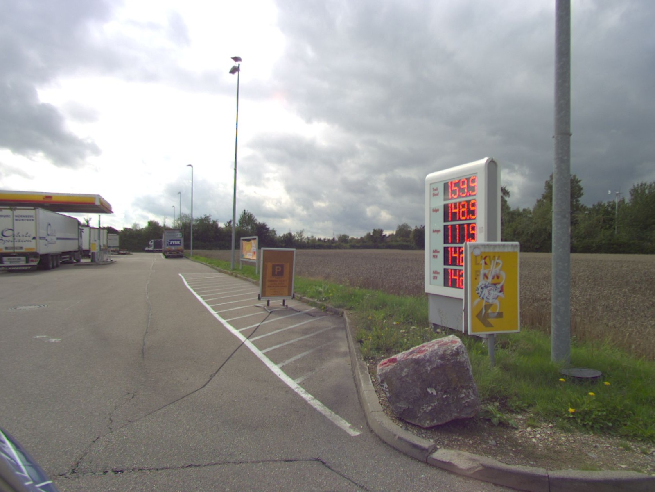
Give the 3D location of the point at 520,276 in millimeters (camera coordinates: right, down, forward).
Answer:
(2144, 331, 4503)

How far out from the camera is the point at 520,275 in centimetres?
449

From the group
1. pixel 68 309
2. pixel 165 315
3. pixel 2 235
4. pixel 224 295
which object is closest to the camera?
pixel 165 315

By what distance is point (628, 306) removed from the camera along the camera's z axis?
708 cm

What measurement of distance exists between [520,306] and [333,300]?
6054mm

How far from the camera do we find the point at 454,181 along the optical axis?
20.7 feet

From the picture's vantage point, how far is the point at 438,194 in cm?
660

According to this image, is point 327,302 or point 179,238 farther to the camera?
point 179,238

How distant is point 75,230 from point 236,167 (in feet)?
69.9

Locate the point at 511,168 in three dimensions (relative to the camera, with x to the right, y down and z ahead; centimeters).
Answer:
(241, -99, 532)

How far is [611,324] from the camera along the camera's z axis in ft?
20.4

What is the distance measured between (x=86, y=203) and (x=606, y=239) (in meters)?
63.2

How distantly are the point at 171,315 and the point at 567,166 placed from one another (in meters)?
8.14

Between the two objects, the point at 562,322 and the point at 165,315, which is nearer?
the point at 562,322

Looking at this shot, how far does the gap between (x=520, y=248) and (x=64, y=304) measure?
1138 cm

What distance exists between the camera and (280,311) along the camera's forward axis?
9805 millimetres

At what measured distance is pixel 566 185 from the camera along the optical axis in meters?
4.51

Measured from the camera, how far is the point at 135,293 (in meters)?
13.5

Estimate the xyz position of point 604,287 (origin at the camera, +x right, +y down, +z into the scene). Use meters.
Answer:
(6.34, 0.93, 9.25)

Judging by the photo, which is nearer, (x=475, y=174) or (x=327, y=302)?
(x=475, y=174)

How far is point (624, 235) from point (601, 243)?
9.81 feet

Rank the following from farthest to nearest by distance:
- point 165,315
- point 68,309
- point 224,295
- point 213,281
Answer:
point 213,281
point 224,295
point 68,309
point 165,315

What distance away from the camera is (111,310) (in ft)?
32.6
